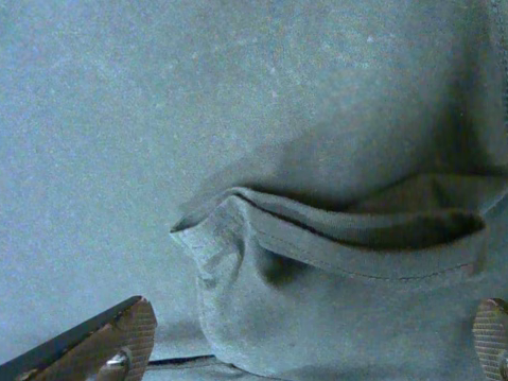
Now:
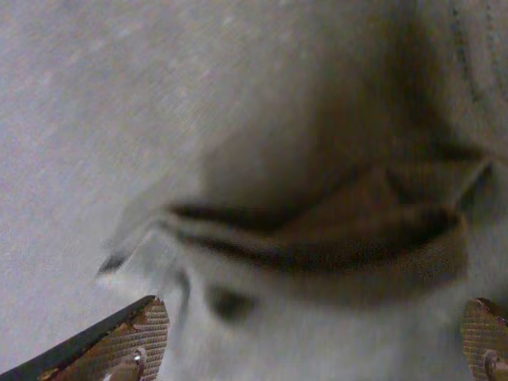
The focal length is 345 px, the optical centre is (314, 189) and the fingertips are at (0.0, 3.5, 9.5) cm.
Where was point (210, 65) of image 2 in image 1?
[302, 77]
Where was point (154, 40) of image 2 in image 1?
[262, 52]
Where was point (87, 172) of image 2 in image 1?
[179, 143]
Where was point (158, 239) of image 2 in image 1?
[233, 206]
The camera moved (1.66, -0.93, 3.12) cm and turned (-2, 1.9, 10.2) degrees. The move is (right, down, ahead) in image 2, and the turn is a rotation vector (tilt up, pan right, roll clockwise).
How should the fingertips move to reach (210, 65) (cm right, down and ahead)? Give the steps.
Same point in image 1: (302, 77)
Lens distortion: small
With the camera's turn undone = (302, 77) rotated by (2, -1.9, -10.2) degrees = (269, 68)
Disparity in x = 269 − 210 = 59 px
Pixels from centre = 269 − 314 = -45 px
Depth = (focal length × move right − pixels from centre × move ahead) / disparity = (345 × 1.66 − (-45) × 3.12) / 59 = (572.7 − (-140.4)) / 59 = 713.1 / 59 = 12.1 cm
Right of the camera = (x − centre x) × depth / focal length = (210 − 314) × 12.1 / 345 = -3.6 cm
Down from the camera = (y − centre y) × depth / focal length = (65 − 189) × 12.1 / 345 = -4.3 cm
From the fingertips = (right, down, depth) − fingertips = (-3.6, -4.3, 12.1) − (0.0, 3.5, 9.5) = (-3.6, -7.8, 2.6) cm
Would the fingertips close on that exact spot? no
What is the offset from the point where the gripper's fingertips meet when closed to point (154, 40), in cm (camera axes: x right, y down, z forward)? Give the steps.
Same point in image 1: (262, 52)
Lens distortion: small
With the camera's turn undone = (262, 52) rotated by (2, -1.9, -10.2) degrees = (224, 50)
Disparity in x = 224 − 154 = 70 px
Pixels from centre = 224 − 314 = -90 px
Depth = (focal length × move right − pixels from centre × move ahead) / disparity = (345 × 1.66 − (-90) × 3.12) / 70 = (572.7 − (-280.8)) / 70 = 853.5 / 70 = 12.2 cm
Right of the camera = (x − centre x) × depth / focal length = (154 − 314) × 12.2 / 345 = -5.7 cm
Down from the camera = (y − centre y) × depth / focal length = (40 − 189) × 12.2 / 345 = -5.3 cm
From the fingertips = (right, down, depth) − fingertips = (-5.7, -5.3, 12.2) − (0.0, 3.5, 9.5) = (-5.7, -8.8, 2.7) cm
Would the fingertips close on that exact spot? no
